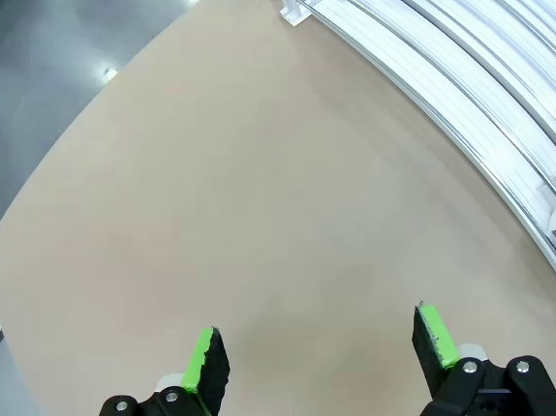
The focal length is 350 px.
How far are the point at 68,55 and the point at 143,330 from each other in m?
2.10

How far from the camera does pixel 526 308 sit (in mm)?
205

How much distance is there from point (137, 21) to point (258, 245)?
185.2cm

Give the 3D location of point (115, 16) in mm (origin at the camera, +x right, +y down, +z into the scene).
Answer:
(-936, -1111, 1658)

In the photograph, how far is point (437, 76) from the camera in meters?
0.24

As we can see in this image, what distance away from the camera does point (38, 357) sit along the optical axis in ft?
0.98

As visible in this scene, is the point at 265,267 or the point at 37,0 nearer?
the point at 265,267

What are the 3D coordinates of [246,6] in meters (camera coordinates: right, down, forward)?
(-0.032, -0.196, 0.301)

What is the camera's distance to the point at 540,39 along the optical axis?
0.742 ft

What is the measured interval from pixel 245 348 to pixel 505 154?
0.25m

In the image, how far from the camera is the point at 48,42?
70.69 inches

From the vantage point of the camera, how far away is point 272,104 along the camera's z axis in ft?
0.91

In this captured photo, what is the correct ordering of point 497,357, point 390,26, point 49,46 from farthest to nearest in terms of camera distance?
point 49,46
point 390,26
point 497,357

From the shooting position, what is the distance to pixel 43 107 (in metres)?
1.66

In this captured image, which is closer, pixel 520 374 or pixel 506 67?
pixel 520 374

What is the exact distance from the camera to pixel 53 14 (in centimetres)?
186.5

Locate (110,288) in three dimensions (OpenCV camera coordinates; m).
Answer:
(-0.152, 0.070, 0.286)

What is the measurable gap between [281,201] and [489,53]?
21.6 cm

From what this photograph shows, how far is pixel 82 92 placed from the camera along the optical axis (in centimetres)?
159.3

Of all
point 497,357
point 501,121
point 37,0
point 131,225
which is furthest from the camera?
point 37,0

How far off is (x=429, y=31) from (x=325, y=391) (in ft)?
0.99

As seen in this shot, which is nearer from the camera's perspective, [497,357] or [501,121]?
[497,357]

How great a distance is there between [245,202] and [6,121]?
2.38m
